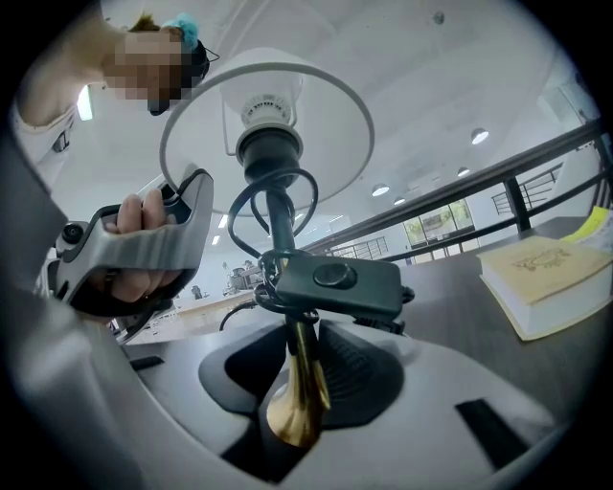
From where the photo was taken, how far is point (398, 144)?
306.6 cm

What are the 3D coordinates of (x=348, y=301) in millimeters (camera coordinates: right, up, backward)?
(23, -33, -77)

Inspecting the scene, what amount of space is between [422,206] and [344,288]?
71.9cm

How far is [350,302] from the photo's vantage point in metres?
0.077

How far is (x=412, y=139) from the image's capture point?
112.20 inches

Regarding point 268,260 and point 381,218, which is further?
point 381,218

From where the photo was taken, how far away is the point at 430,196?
51.8 cm

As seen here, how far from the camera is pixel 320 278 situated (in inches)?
3.47

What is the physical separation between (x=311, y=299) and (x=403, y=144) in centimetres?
481.9

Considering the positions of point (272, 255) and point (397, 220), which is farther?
point (397, 220)

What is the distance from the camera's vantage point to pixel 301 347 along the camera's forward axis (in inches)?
3.65

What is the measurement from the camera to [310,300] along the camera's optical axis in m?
0.083

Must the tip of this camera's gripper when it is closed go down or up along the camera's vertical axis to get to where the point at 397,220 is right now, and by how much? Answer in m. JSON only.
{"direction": "up", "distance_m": 0.173}

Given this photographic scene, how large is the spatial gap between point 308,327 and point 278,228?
80mm

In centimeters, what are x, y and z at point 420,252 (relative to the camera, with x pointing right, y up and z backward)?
(56.3, -3.9, -60.7)

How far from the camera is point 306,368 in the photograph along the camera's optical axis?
0.281 feet

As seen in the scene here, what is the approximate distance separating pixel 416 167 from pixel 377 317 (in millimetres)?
5679

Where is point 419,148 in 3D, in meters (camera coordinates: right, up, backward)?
(3.207, 2.741, -3.075)

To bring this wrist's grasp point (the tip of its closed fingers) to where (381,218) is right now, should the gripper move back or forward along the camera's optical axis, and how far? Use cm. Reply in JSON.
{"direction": "forward", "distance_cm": 59.8}

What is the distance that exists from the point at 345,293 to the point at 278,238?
6.4cm

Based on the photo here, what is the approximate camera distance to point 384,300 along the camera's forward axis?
7.4 centimetres

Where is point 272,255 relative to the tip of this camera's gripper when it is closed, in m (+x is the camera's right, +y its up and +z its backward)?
(-0.019, 0.045, -0.001)

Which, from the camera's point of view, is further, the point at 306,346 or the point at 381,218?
the point at 381,218

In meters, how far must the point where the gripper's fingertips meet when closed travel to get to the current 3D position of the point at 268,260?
0.046
